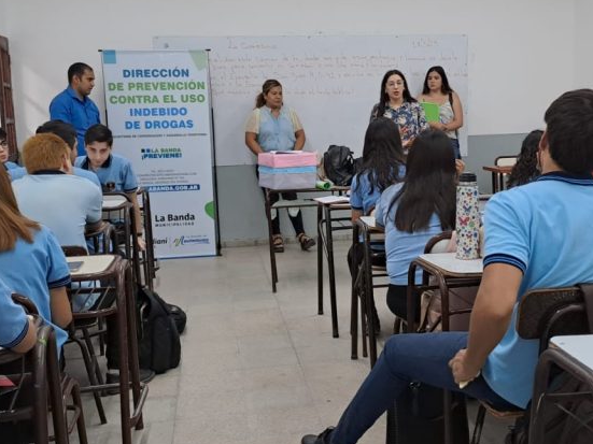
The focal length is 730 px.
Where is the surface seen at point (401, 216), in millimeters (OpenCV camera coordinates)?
(440, -22, 3021)

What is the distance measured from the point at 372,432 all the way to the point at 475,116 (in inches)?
197

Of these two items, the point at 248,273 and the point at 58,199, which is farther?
the point at 248,273

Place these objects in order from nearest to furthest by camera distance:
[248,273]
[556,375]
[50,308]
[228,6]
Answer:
[556,375], [50,308], [248,273], [228,6]

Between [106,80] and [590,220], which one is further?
[106,80]

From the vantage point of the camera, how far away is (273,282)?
4.98 metres

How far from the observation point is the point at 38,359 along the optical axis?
5.23 ft

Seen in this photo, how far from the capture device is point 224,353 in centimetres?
370

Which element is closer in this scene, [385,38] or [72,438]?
[72,438]

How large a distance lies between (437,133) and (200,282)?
2.77m

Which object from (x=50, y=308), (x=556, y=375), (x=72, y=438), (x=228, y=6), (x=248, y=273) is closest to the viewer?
(x=556, y=375)

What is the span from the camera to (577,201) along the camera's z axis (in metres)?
1.67

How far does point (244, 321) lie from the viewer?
13.9 ft

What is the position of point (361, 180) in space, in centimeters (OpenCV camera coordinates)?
(34, -22, 380)

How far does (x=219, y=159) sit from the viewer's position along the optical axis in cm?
683

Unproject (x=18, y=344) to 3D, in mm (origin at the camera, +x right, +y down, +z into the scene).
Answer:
(-595, 265, 1637)

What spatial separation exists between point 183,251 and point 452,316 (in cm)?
418

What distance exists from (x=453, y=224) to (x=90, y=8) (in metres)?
4.68

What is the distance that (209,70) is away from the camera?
21.3 ft

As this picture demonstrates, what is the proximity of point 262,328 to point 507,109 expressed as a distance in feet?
13.6

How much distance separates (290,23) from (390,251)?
418 centimetres

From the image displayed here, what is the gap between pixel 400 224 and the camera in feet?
9.90

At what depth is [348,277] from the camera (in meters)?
5.28
